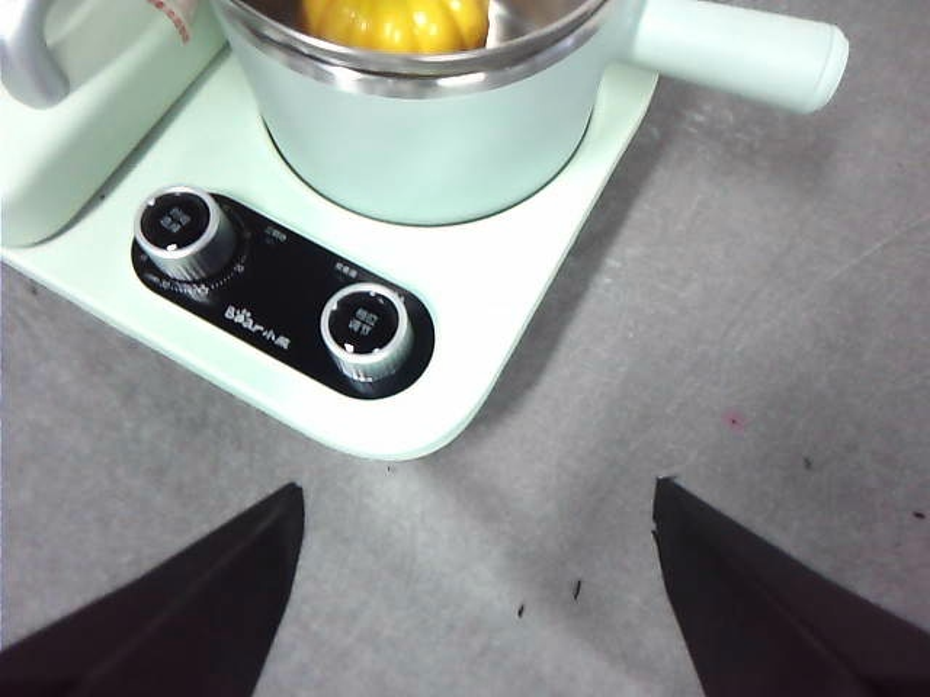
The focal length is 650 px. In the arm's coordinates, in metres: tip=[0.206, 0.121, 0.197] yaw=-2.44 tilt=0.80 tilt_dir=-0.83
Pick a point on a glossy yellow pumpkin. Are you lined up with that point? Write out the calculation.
Glossy yellow pumpkin: at (382, 25)
Going straight down, the gripper lands at: (491, 584)
Error right in the image ≈ -0.039 m
Error up in the image ≈ 0.191 m
Image right, in the arm's axes = (cos(yaw), sin(yaw)) = (cos(-2.44), sin(-2.44)) = (-0.764, -0.645)
Image up, in the arm's axes = (-sin(yaw), cos(yaw)) = (0.645, -0.764)
Move = error right × image right + error up × image up = -0.039 × (-0.764, -0.645) + 0.191 × (0.645, -0.764) = (0.153, -0.121) m
Target = tip + move = (0.206, 0.121) + (0.153, -0.121) = (0.359, 0.000) m
Distance to move = √(0.153² + (-0.121)²) = 0.195 m
Lined up (within 0.02 m)? 0.195 ≥ 0.02, so no
